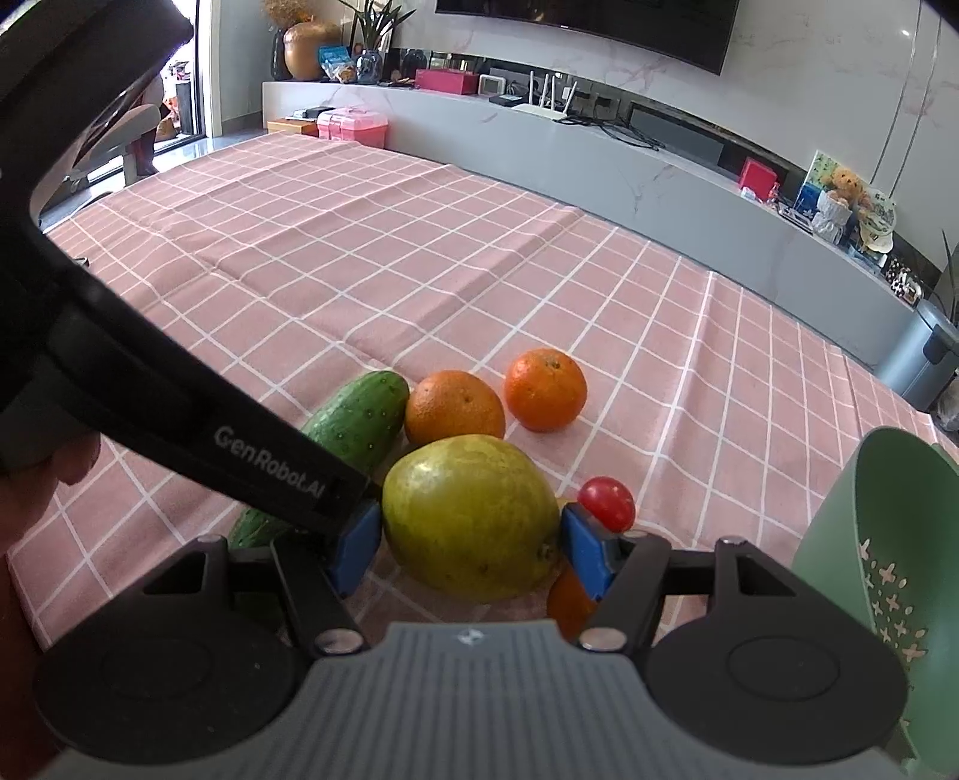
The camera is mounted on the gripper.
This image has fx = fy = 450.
If the orange at <448, 404> and the large yellow-green fruit at <471, 515> were slid sideways until both sat on one line of sight from the camera, which would be hidden behind the other, the large yellow-green fruit at <471, 515> or the orange at <448, 404>?
(A) the orange
(B) the large yellow-green fruit
(A)
Which would a lidar pulse from the camera bounce back from later: the orange at <448, 404> or the large yellow-green fruit at <471, 515>?
(A) the large yellow-green fruit
(B) the orange
(B)
